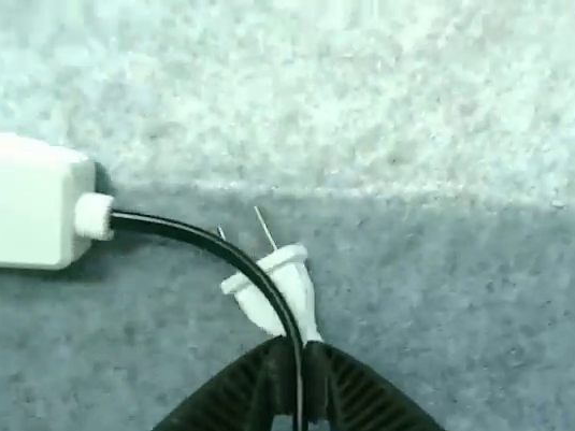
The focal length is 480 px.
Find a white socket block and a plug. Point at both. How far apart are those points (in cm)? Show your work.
White socket block: pixel (30, 204), depth ≈ 12.4 cm
Plug: pixel (292, 283), depth ≈ 14.4 cm
Difference in the image plane ≈ 6.8 cm
Depth difference = 14.4 − 12.4 = 2.0 cm
Distance = √(difference in the image plane² + depth difference²) = √(6.8² + 2.0²) = 7.1 cm
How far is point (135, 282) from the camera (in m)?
0.146
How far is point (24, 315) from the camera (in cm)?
14.3
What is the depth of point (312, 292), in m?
0.148
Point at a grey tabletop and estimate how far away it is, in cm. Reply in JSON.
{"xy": [496, 130], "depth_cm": 14.8}
